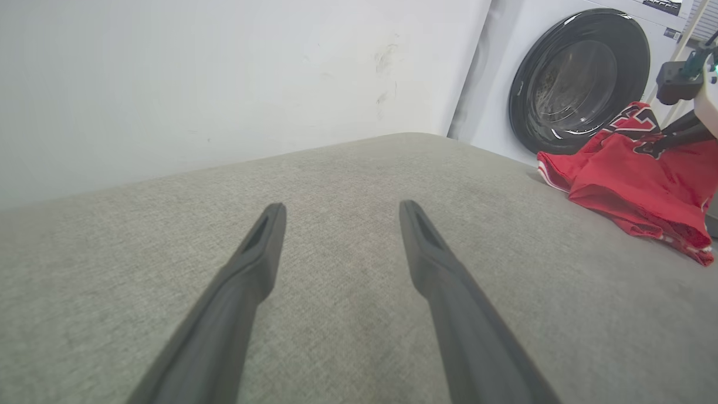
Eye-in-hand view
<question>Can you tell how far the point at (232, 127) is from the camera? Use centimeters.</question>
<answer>It's about 45.5cm away.</answer>
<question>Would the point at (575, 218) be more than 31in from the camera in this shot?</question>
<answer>No.</answer>
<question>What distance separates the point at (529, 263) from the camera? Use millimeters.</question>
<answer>Approximately 221mm.</answer>
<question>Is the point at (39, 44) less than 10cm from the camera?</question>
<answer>No.</answer>
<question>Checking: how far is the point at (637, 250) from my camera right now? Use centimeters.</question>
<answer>The point at (637, 250) sits about 27.9cm away.</answer>
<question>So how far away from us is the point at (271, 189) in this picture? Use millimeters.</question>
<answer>The depth is 259mm.</answer>
